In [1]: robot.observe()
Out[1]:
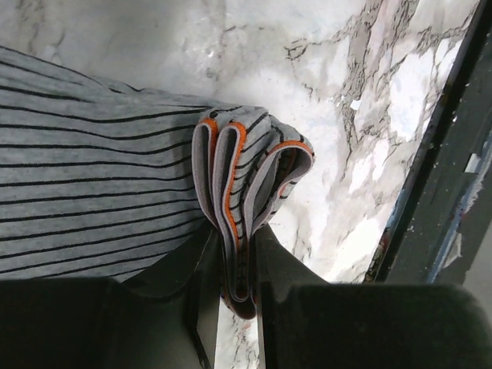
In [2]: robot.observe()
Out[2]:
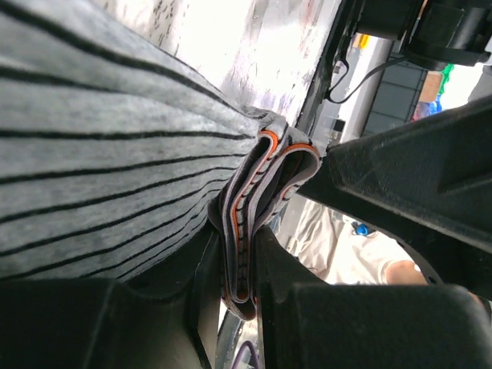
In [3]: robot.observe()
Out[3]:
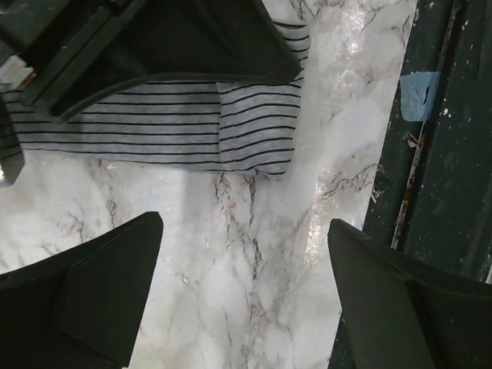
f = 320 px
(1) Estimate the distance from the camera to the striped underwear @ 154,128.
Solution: 199 millimeters
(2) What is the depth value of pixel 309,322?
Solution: 225 millimeters
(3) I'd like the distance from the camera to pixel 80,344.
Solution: 82 millimeters
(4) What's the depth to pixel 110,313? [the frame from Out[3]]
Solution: 99 millimeters
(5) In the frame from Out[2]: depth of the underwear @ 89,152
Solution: 54 millimeters
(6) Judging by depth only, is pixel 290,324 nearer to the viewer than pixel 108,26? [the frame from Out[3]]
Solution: nope
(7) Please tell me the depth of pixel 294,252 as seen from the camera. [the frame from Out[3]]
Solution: 216 millimeters
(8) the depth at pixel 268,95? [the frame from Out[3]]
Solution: 181 millimeters
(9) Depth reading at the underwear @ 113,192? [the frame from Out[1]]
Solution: 125 millimeters
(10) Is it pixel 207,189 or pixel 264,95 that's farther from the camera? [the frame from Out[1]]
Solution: pixel 264,95
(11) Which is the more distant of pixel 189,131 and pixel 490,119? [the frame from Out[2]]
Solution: pixel 490,119
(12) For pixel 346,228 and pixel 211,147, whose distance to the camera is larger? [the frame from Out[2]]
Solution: pixel 346,228
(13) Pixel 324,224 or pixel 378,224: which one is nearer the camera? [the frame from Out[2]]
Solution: pixel 378,224
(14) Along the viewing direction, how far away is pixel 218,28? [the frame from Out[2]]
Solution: 100 millimeters
